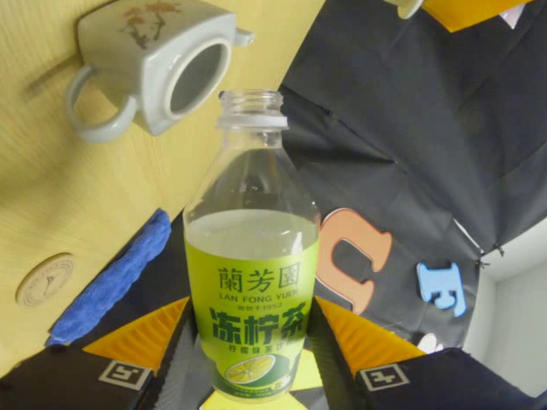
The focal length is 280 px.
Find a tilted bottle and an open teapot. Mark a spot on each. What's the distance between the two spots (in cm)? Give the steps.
Tilted bottle: pixel (253, 268), depth ≈ 9.4 cm
Open teapot: pixel (159, 64), depth ≈ 9.9 cm
Offset across the image ≈ 9.6 cm
Depth offset = 9.9 − 9.4 = 0.5 cm
Straight-line distance = √(offset across the image² + depth offset²) = √(9.6² + 0.5²) = 9.6 cm
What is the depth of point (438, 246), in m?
1.015
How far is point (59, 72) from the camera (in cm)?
11.9
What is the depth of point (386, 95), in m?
0.881
